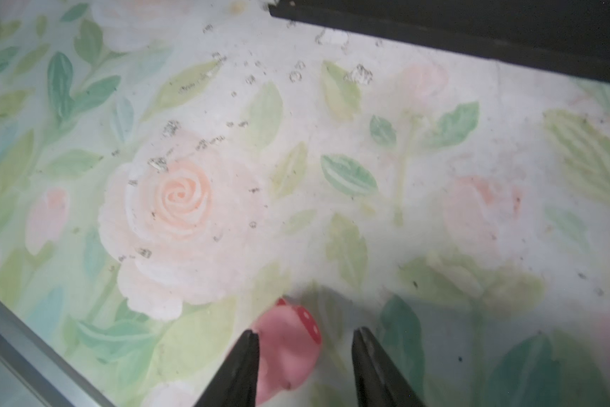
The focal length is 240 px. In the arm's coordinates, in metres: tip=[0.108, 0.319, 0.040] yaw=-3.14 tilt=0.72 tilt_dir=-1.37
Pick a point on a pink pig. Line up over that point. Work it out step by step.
Pink pig: pixel (284, 345)
Spot straight below the gripper: (304, 330)
Error right in the picture: about -0.009 m
Error up in the picture: about -0.006 m
Picture right, in the arm's axes = (cos(yaw), sin(yaw)) = (cos(-3.14), sin(-3.14)) = (-1.000, -0.002)
Picture up, in the arm's axes = (-sin(yaw), cos(yaw)) = (0.002, -1.000)
Move = error right * picture right + error up * picture up = -0.009 * (-1.000, -0.002) + (-0.006) * (0.002, -1.000) = (0.009, 0.006) m
Target = tip + move = (0.108, 0.319) + (0.009, 0.006) = (0.117, 0.325) m
Distance to move = sqrt(0.009^2 + 0.006^2) = 0.011 m
Already lined up (within 0.02 m)? 0.011 < 0.02, so yes
